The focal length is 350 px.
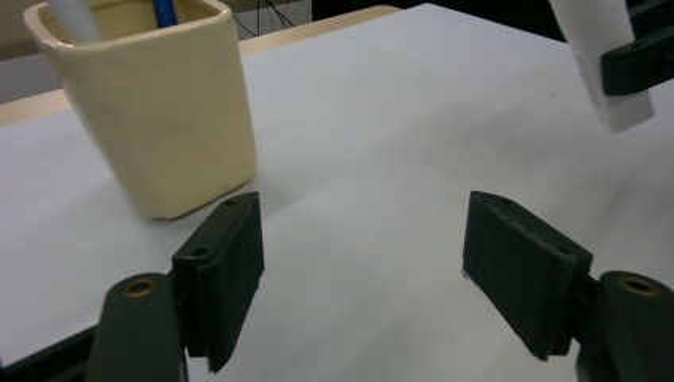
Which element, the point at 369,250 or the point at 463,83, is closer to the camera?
the point at 369,250

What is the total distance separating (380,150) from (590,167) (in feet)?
0.541

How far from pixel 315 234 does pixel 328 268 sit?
26 millimetres

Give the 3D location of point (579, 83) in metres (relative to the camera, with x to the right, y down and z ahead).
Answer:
(0.267, -0.119, 0.377)

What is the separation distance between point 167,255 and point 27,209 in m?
0.111

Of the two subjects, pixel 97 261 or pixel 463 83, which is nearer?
pixel 97 261

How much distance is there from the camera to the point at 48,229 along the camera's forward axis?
0.698ft

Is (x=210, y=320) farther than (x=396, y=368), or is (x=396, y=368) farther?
(x=396, y=368)

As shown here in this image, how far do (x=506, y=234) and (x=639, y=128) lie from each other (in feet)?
1.103

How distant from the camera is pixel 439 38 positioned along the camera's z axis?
1.533 feet

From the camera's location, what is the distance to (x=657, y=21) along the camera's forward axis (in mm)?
171

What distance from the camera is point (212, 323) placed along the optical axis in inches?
2.77

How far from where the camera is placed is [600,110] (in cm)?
18.3

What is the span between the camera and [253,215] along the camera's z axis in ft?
0.311

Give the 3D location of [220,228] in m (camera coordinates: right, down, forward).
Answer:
(-0.027, 0.009, 0.081)

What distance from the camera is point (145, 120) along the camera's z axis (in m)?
0.165

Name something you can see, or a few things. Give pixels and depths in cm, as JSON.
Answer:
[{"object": "tube", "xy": [590, 37], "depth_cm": 16.0}, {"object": "cup", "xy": [161, 104], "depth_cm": 16.6}]

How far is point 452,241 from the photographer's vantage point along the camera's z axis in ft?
0.700
